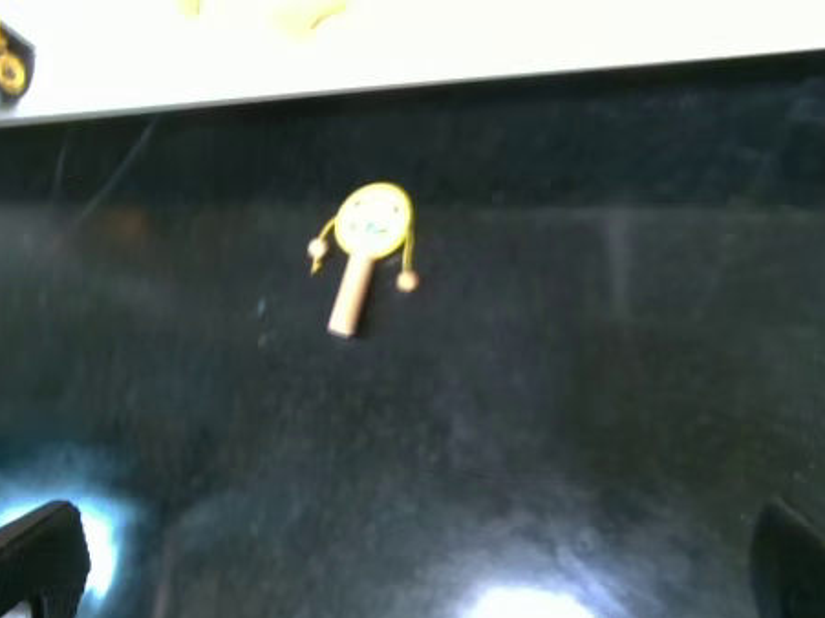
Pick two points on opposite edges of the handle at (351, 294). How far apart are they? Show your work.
True span: about 5.2 cm
Opposite edges: (339, 336), (362, 257)
Span in the image = sqrt((362 - 339)^2 + (336 - 257)^2) = 82 px
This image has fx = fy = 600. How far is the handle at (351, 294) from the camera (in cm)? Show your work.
Depth = focal length * true span / span in the image = 600 * 5.2 / 82 = 38.0 cm
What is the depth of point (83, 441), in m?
0.448
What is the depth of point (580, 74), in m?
0.367
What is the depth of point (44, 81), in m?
0.429
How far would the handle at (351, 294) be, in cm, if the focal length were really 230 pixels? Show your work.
Depth = focal length * true span / span in the image = 230 * 5.2 / 82 = 14.6 cm
